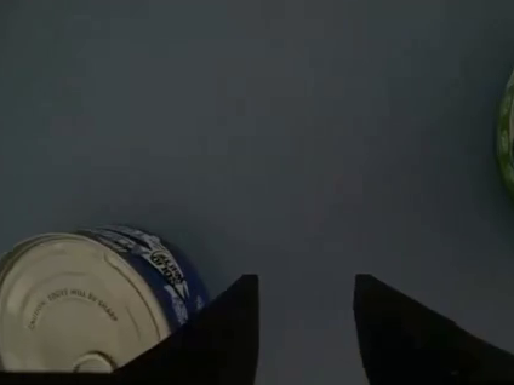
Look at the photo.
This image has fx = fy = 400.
Operator: Can you tell me whether the gripper should move up or down in the image to get away from the blue-labelled tin near (85, 304)? Answer in JSON.
Robot: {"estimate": "up"}
Operator: Are the gripper's fingertips right or left of the blue-labelled tin near (85, 304) from this viewpoint? Answer in JSON.
Robot: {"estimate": "right"}
Operator: Moving forward 50 millimetres, would the gripper's fingertips stop short of the blue-labelled tin near (85, 304)? Answer in JSON.
Robot: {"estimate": false}
